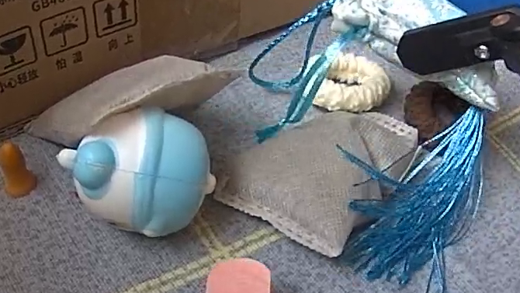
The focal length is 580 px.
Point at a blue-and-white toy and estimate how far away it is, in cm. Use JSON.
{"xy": [144, 176], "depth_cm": 19.2}
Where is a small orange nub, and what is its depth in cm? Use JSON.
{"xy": [16, 169], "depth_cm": 22.2}
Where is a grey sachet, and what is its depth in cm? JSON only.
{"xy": [310, 176], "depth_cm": 21.8}
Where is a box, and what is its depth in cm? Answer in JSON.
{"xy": [163, 19], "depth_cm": 25.8}
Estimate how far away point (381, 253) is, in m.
0.216
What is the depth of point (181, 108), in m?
0.228
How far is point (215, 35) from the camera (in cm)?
28.3
